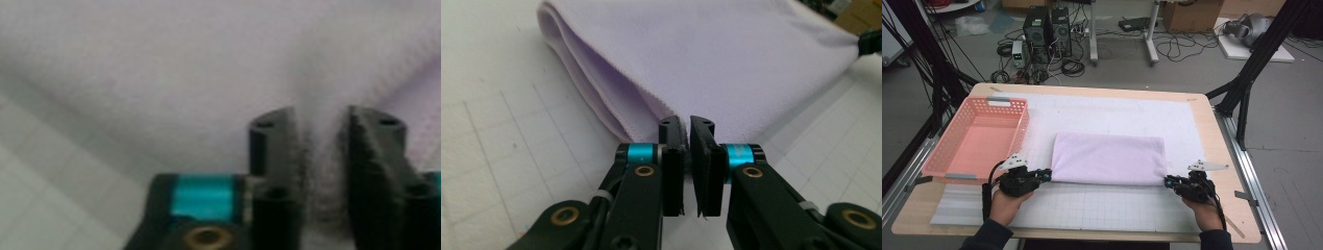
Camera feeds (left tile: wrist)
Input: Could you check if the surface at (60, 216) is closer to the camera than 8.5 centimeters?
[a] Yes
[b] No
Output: b
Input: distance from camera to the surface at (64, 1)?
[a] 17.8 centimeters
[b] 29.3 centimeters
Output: a
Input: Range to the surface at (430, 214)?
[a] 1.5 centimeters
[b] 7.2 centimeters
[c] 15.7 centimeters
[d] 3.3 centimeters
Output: b
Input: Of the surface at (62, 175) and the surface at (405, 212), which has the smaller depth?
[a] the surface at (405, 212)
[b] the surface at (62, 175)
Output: a
